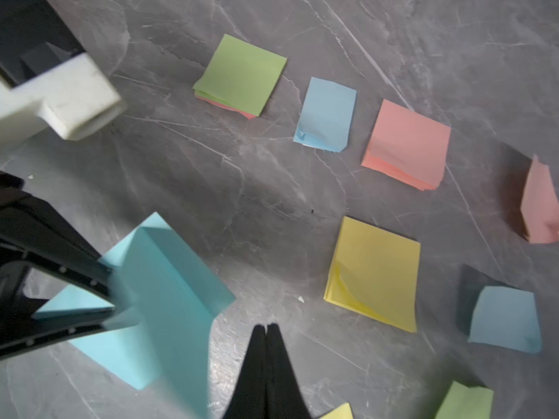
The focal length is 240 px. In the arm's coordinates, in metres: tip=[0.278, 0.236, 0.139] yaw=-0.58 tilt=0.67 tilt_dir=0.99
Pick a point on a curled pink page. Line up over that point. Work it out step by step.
Curled pink page: pixel (539, 226)
Spot straight below the gripper: (260, 292)
Offset right in the picture ≈ 0.273 m
Offset up in the picture ≈ 0.061 m
Picture right, in the arm's axes = (cos(yaw), sin(yaw)) = (cos(-0.58), sin(-0.58)) = (0.836, -0.548)
Picture up, in the arm's axes = (-sin(yaw), cos(yaw)) = (0.548, 0.836)
Move = offset right × picture right + offset up × picture up = 0.273 × (0.836, -0.548) + 0.061 × (0.548, 0.836) = (0.262, -0.099) m
New position = tip + move = (0.278, 0.236) + (0.262, -0.099) = (0.540, 0.137) m
Distance to move = √(0.262² + (-0.099)²) = 0.280 m
Lined up to begin with (within 0.02 m)? 0.280 ≥ 0.02, so no
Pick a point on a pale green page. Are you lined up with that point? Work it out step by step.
Pale green page: pixel (238, 80)
Spot straight below the gripper: (260, 292)
Offset right in the picture ≈ -0.025 m
Offset up in the picture ≈ 0.199 m
Picture right, in the arm's axes = (cos(yaw), sin(yaw)) = (cos(-0.58), sin(-0.58)) = (0.836, -0.548)
Picture up, in the arm's axes = (-sin(yaw), cos(yaw)) = (0.548, 0.836)
Move = offset right × picture right + offset up × picture up = -0.025 × (0.836, -0.548) + 0.199 × (0.548, 0.836) = (0.088, 0.180) m
New position = tip + move = (0.278, 0.236) + (0.088, 0.180) = (0.366, 0.416) m
Distance to move = √(0.088² + 0.180²) = 0.200 m
Lined up (within 0.02 m)? 0.200 ≥ 0.02, so no
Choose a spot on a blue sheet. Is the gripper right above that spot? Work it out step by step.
Blue sheet: pixel (324, 123)
Spot straight below the gripper: (260, 292)
Offset right in the picture ≈ 0.062 m
Offset up in the picture ≈ 0.153 m
Picture right, in the arm's axes = (cos(yaw), sin(yaw)) = (cos(-0.58), sin(-0.58)) = (0.836, -0.548)
Picture up, in the arm's axes = (-sin(yaw), cos(yaw)) = (0.548, 0.836)
Move = offset right × picture right + offset up × picture up = 0.062 × (0.836, -0.548) + 0.153 × (0.548, 0.836) = (0.136, 0.094) m
New position = tip + move = (0.278, 0.236) + (0.136, 0.094) = (0.414, 0.330) m
Distance to move = √(0.136² + 0.094²) = 0.165 m
Lined up (within 0.02 m)? 0.165 ≥ 0.02, so no
